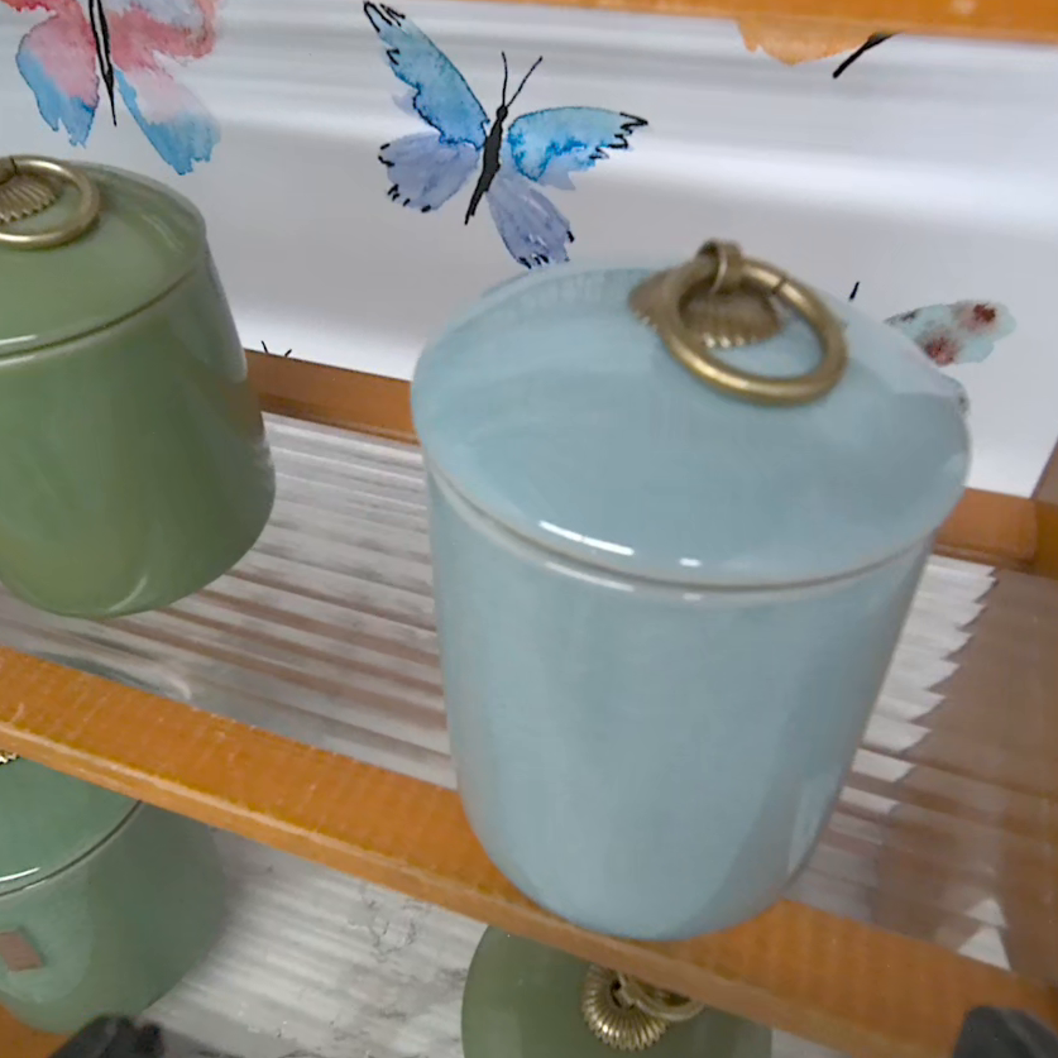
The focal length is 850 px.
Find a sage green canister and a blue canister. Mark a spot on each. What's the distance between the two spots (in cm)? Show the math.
Sage green canister: pixel (36, 324), depth ≈ 16.0 cm
Blue canister: pixel (693, 440), depth ≈ 10.6 cm
Gap across the image ≈ 11.8 cm
Depth gap = 16.0 - 10.6 = 5.4 cm
Distance = √(gap across the image² + depth gap²) = √(11.8² + 5.4²) = 13.0 cm
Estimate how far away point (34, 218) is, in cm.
16.6
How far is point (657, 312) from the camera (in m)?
0.112
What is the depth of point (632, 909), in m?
0.148
